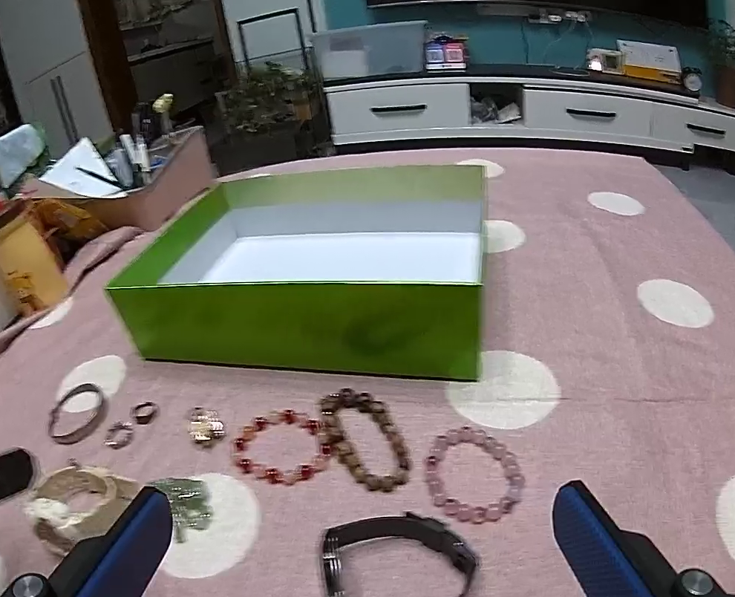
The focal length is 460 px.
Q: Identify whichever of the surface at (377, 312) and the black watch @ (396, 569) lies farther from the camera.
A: surface at (377, 312)
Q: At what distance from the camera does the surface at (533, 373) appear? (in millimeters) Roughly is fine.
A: 283
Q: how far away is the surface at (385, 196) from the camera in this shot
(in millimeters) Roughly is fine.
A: 439
